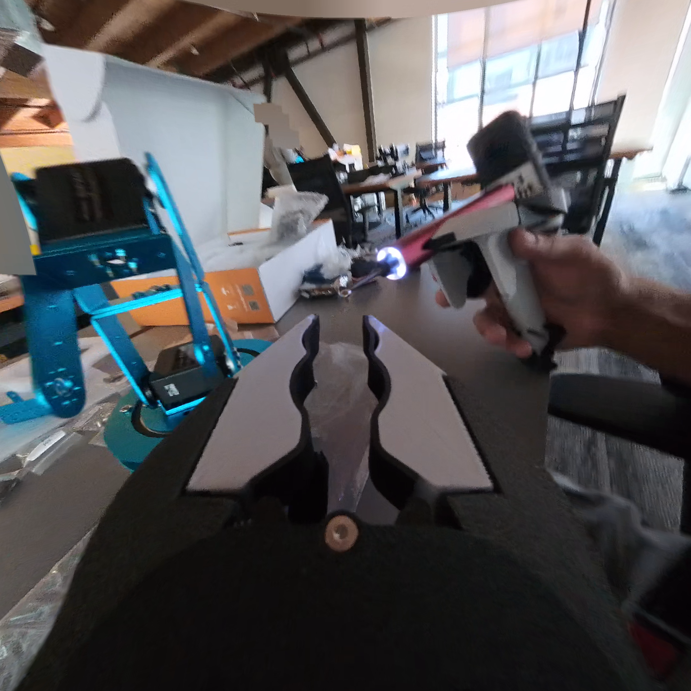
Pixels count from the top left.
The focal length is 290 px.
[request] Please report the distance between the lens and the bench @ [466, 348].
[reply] It's 31.3 cm away.
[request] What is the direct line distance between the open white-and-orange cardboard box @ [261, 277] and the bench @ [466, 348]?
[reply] 28.1 cm
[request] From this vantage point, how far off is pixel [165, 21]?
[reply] 478.9 cm from the camera.
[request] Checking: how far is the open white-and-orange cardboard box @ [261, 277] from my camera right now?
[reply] 40.2 cm.
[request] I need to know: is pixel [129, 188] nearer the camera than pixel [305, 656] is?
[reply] no
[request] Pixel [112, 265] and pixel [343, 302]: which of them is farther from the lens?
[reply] That's pixel [343, 302].
